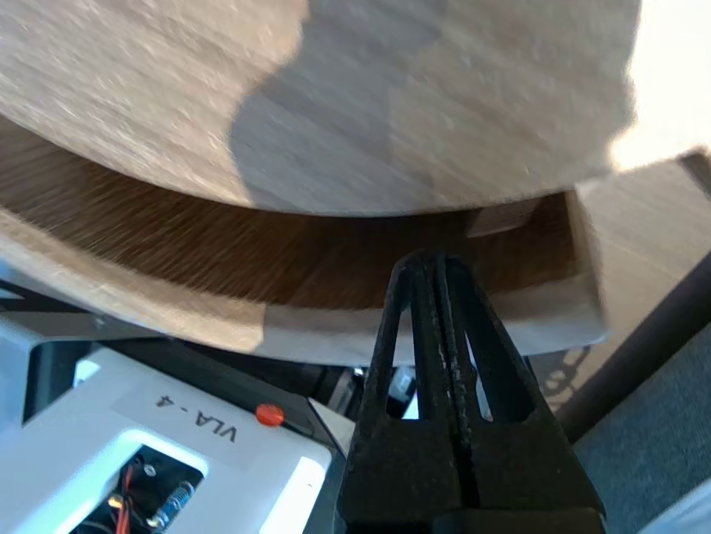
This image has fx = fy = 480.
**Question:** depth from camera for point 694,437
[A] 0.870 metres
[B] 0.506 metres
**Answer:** [B]

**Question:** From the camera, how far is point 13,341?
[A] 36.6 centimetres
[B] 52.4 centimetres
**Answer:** [A]

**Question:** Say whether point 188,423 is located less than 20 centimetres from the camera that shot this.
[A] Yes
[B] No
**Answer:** [B]

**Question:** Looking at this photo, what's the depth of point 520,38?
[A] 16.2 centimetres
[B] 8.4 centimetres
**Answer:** [B]

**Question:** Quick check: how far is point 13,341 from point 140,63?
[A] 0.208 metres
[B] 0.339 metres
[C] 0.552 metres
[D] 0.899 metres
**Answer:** [B]

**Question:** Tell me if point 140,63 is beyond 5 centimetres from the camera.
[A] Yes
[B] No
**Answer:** [A]

